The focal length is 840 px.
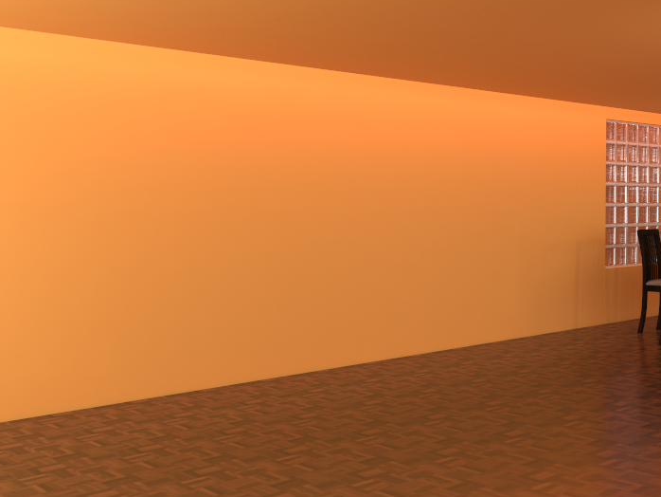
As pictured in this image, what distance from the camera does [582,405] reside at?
13.4 ft

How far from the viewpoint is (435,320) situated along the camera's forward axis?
5.81 m

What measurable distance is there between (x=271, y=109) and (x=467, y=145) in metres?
1.75

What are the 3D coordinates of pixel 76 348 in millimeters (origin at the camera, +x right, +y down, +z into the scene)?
(-1248, 490, 4037)

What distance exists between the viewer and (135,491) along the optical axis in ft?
9.09

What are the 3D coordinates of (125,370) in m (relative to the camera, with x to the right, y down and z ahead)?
(-1.05, 0.62, 4.22)

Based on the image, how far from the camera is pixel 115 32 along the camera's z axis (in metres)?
3.54

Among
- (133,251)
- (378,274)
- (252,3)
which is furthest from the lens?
(378,274)

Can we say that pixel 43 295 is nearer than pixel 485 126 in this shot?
Yes

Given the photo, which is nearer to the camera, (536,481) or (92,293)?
(536,481)

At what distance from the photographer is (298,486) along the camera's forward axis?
284 centimetres

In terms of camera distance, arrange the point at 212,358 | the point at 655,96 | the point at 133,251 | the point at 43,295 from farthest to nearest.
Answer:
the point at 655,96
the point at 212,358
the point at 133,251
the point at 43,295

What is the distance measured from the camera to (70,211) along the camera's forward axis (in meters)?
4.01

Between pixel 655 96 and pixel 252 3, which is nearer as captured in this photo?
pixel 252 3

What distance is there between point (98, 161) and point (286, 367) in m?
1.65

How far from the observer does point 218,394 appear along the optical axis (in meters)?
4.41

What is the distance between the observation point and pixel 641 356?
555 centimetres

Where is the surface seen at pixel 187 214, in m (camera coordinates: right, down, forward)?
(-0.76, -0.18, 4.47)

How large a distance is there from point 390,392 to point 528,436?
1062 millimetres

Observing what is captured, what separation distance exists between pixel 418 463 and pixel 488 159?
11.4ft

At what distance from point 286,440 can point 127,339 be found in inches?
47.5

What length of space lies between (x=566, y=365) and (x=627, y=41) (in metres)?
2.03

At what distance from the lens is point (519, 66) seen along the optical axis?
4659 millimetres
